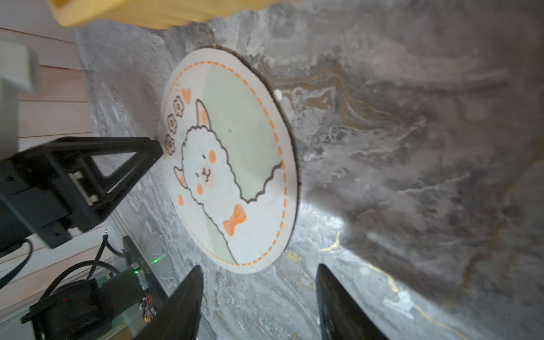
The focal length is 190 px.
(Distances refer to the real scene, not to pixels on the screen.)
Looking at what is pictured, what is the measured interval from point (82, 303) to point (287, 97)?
1.316 feet

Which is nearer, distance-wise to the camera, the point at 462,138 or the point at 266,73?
the point at 462,138

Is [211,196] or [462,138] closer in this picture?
[462,138]

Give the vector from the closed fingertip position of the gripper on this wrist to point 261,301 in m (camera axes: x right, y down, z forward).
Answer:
(-0.001, 0.057, 0.070)

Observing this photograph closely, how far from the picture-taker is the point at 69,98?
41.8 cm

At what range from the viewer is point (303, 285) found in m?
0.13

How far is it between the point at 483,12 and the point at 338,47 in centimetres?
4.4

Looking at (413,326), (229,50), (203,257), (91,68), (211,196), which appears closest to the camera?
(413,326)

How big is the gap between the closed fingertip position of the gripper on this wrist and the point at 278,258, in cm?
4.7

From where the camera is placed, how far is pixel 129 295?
331 mm

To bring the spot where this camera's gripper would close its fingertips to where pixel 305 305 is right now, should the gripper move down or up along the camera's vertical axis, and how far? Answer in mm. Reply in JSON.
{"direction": "down", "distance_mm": 39}

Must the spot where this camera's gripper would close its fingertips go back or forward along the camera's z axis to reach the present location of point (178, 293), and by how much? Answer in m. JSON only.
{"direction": "back", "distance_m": 0.020}

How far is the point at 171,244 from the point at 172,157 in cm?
13.1

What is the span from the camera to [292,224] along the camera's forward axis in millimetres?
125

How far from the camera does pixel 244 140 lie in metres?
0.14

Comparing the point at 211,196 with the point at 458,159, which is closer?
the point at 458,159

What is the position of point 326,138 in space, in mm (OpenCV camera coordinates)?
(33, -14, 99)

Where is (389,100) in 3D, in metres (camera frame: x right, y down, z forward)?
(0.052, -0.026, 0.078)

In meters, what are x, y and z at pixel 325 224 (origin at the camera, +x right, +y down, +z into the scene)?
(0.037, 0.030, 0.109)

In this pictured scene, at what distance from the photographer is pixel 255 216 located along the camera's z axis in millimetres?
146

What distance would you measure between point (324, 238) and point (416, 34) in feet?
0.31

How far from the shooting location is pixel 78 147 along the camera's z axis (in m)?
0.14

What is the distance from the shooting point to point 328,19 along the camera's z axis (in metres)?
0.09

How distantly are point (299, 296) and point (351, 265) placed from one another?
0.05m

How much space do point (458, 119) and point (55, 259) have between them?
826mm

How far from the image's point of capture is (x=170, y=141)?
0.680ft

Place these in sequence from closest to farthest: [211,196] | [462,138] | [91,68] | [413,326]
[462,138]
[413,326]
[211,196]
[91,68]
